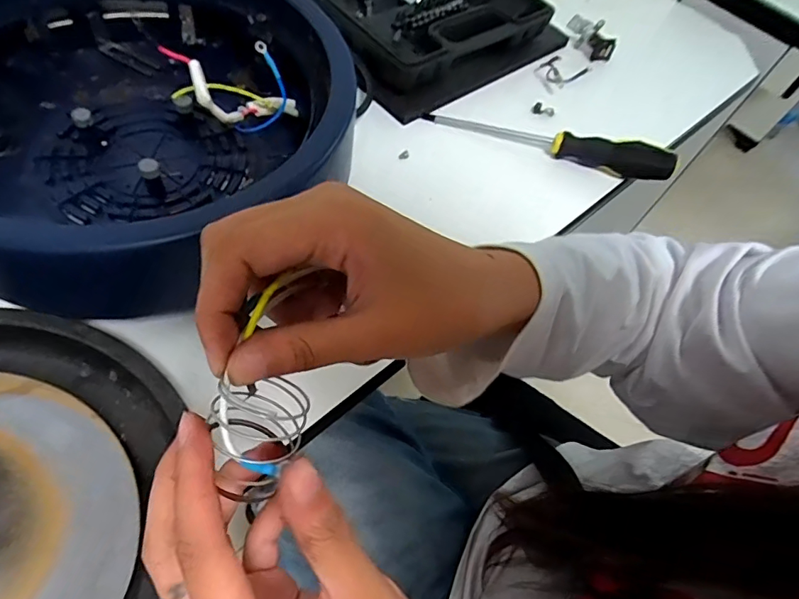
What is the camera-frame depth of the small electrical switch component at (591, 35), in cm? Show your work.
Edge pixels: (574, 15), (609, 60)
Physical size across the view ≈ 6.1 cm
Size in pixels = √((609 - 574)² + (60 - 15)²) = 57 px
Focal length ≈ 480 px
Distance = focal length · physical size / size in pixels = 480 · 6.1 / 57 = 51.4 cm
